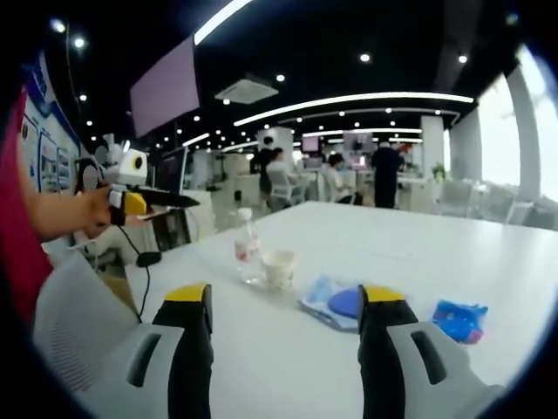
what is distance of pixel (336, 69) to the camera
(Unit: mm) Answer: The camera is 2619 millimeters from pixel (336, 69).
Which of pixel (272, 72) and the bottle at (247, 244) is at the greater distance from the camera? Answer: That would be pixel (272, 72).
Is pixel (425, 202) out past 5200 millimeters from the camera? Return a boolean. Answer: false
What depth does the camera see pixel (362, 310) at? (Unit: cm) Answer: About 8.1 centimeters from the camera.
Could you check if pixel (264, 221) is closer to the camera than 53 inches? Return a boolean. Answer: true
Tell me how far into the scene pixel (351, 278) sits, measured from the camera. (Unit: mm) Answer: 405 millimeters, roughly.
